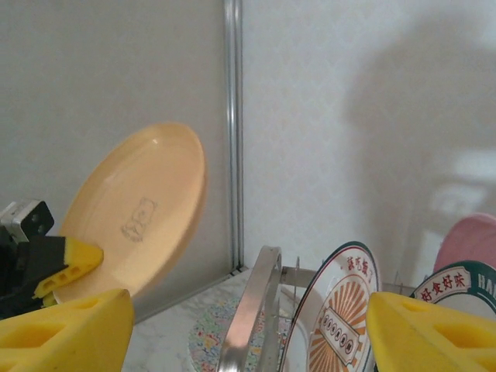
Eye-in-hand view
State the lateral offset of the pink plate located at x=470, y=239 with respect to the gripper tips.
19.7 centimeters to the right to line up with the pink plate located at x=470, y=239.
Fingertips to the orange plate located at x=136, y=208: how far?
25.1 centimeters in a straight line.
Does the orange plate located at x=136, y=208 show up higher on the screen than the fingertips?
Yes.
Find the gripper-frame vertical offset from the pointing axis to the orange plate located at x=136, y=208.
For the arm to point straight at the orange plate located at x=136, y=208, its up/down shift in the end effector's frame is 7.9 centimeters down.
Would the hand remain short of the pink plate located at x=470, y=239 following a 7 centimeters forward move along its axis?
yes
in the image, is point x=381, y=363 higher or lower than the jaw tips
Point x=381, y=363 is lower in the image.
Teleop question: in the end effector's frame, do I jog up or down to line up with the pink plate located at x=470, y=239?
In gripper coordinates, pointing straight at the pink plate located at x=470, y=239 requires the gripper to move down.
